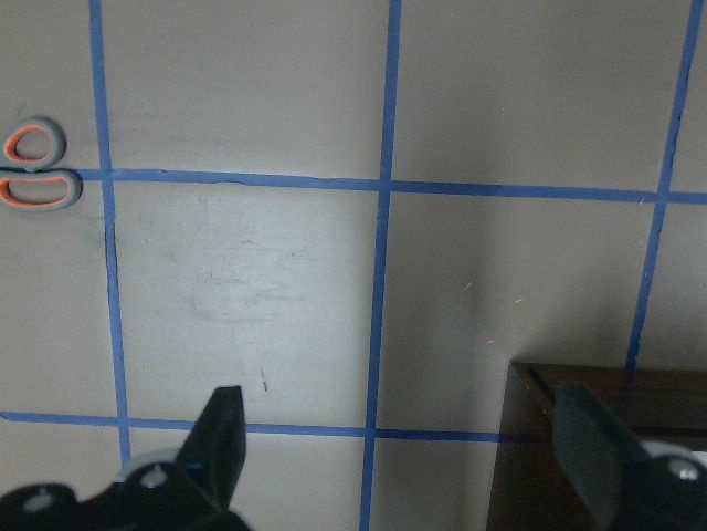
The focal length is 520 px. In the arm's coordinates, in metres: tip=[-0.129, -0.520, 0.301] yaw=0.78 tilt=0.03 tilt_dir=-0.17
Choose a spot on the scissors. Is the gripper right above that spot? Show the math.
Scissors: at (33, 167)
Spot straight below the gripper: (378, 231)
Error right in the image ~ -0.289 m
Error up in the image ~ 0.061 m
Image right, in the arm's axes = (cos(yaw), sin(yaw)) = (cos(0.78), sin(0.78)) = (0.711, 0.703)
Image up, in the arm's axes = (-sin(yaw), cos(yaw)) = (-0.703, 0.711)
Move = error right * image right + error up * image up = -0.289 * (0.711, 0.703) + 0.061 * (-0.703, 0.711) = (-0.248, -0.160) m
New position = tip + move = (-0.129, -0.520) + (-0.248, -0.160) = (-0.377, -0.680) m
Distance to move = sqrt((-0.248)**2 + (-0.160)**2) = 0.295 m
Lined up (within 0.02 m)? 0.295 >= 0.02, so no
